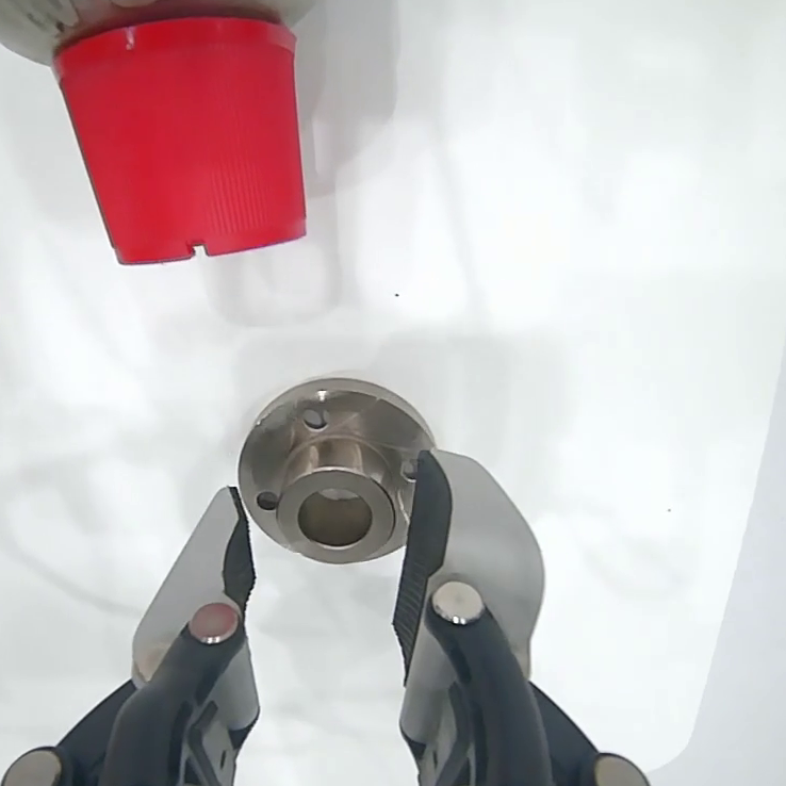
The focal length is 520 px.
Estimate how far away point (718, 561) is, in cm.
15.6
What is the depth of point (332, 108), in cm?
10.4
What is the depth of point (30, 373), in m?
0.14
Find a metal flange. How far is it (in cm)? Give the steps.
Location: (321, 439)
Opposite edges: (304, 556), (358, 380)
Span in pixels = sqrt((358 - 304)^2 + (556 - 380)^2) = 184 px
Actual span ≈ 4.6 cm
Depth = focal length * actual span / span in pixels = 520 * 4.6 / 184 = 13.0 cm
